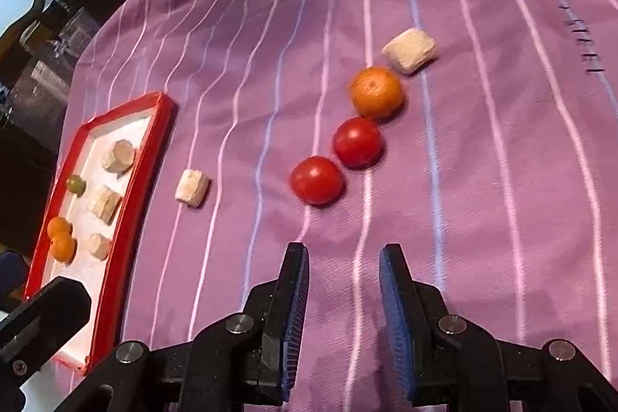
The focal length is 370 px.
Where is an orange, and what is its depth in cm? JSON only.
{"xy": [376, 93], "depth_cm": 23.7}
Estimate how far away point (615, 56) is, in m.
0.197
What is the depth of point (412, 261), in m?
0.191
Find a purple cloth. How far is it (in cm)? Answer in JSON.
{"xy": [565, 176], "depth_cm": 18.0}
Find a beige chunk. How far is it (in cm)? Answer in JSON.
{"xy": [412, 47], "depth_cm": 25.1}
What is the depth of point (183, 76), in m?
0.396
